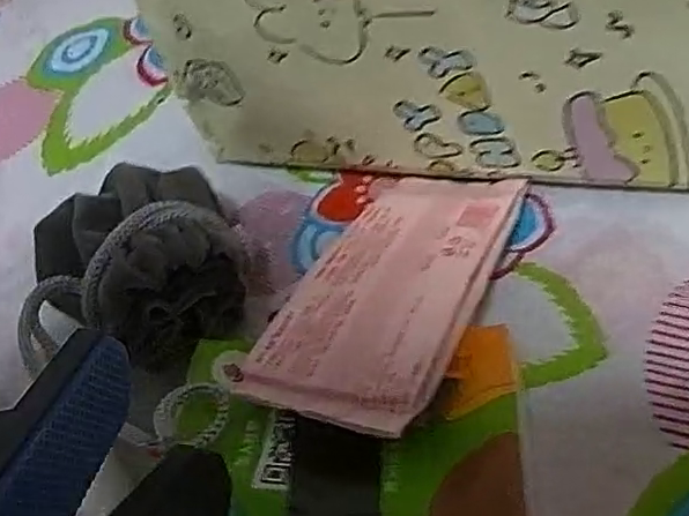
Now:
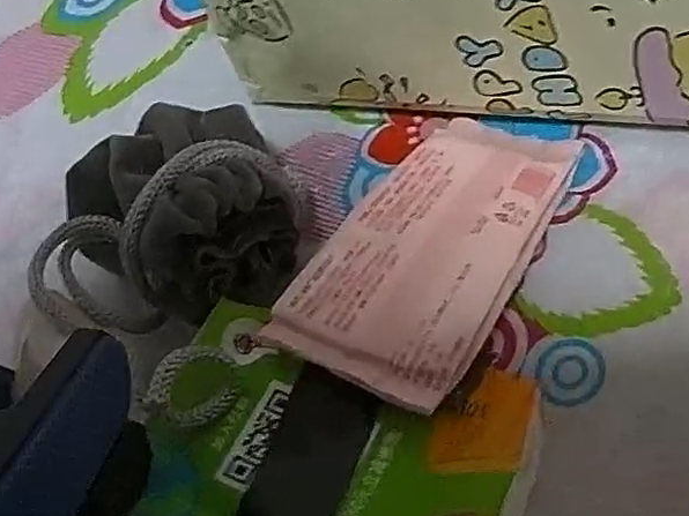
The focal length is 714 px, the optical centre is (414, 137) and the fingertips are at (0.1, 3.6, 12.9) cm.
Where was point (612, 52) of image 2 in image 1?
[544, 116]
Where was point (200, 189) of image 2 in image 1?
[151, 247]
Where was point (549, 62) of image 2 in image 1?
[485, 126]
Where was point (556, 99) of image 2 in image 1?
[495, 161]
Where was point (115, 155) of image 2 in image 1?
[77, 212]
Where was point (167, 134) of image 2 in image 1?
[127, 193]
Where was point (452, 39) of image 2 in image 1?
[391, 105]
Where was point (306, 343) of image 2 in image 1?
[273, 391]
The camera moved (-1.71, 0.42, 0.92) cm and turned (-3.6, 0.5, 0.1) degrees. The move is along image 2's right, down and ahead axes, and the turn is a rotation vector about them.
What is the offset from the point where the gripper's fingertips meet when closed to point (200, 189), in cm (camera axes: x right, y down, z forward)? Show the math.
In image 1: (151, 247)
Lens distortion: too large to triangulate
Depth by eye ≈ 14.5 cm
Right of the camera ≈ -4.5 cm
Down from the camera ≈ 1.1 cm
From the fingertips = (right, down, depth) - fingertips = (-4.5, 1.1, 14.5) - (0.1, 3.6, 12.9) = (-4.6, -2.5, 1.6) cm
Is that point where the fingertips would close? no
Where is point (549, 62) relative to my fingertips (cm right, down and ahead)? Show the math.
In image 1: (485, 126)
Lens distortion: small
Without the rotation = (485, 126) rotated by (3.6, -0.5, -0.1) degrees = (479, 81)
Parallax in x = 479 - 549 = -70 px
Pixels from centre = 479 - 414 = 65 px
Depth = (focal length × move right - pixels from centre × move ahead) / parallax = (714 × (-1.71) - 65 × 0.92) / (-70) = (-1220.94 - 59.8) / (-70) = -1280.74 / (-70) = 18.3 cm
Right of the camera = (x - centre x) × depth / focal length = (549 - 414) × 18.3 / 714 = 3.5 cm
Down from the camera = (y - centre y) × depth / focal length = (62 - 137) × 18.3 / 714 = -1.9 cm
From the fingertips = (right, down, depth) - fingertips = (3.5, -1.9, 18.3) - (0.1, 3.6, 12.9) = (3.4, -5.5, 5.4) cm
Is that point where the fingertips would close? no
